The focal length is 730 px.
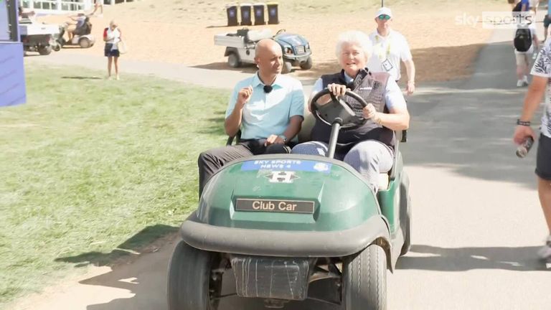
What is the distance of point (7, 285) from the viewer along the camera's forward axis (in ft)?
14.0

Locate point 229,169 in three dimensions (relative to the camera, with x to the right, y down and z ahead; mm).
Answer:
(-233, 74, 3650)

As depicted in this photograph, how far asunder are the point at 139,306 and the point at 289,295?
1.09 m

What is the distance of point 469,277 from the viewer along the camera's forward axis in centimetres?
434

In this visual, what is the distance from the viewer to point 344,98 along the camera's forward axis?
14.2 ft

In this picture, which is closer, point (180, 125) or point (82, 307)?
point (82, 307)

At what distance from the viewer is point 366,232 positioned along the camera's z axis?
3289mm

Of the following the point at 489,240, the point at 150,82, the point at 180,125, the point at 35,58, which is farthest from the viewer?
the point at 35,58

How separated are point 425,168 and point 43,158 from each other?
4.21 m

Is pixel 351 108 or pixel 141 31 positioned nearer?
pixel 351 108

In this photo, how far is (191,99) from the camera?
13.3m

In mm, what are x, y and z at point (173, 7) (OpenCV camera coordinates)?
(-5708, -8232, 40531)

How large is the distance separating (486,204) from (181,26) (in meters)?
28.5

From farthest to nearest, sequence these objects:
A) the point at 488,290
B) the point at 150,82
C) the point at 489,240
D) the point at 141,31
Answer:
1. the point at 141,31
2. the point at 150,82
3. the point at 489,240
4. the point at 488,290

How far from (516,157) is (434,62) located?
11.0 metres

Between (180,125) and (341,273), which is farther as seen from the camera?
(180,125)

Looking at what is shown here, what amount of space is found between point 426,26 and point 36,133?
62.4ft

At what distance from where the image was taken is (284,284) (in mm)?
3211

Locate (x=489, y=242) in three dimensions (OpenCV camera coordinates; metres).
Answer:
(1.46, 0.60, 4.95)

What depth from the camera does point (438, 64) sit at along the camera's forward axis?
17.5 meters

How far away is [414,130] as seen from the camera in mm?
9211

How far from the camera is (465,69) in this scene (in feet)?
52.9

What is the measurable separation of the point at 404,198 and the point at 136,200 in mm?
2670
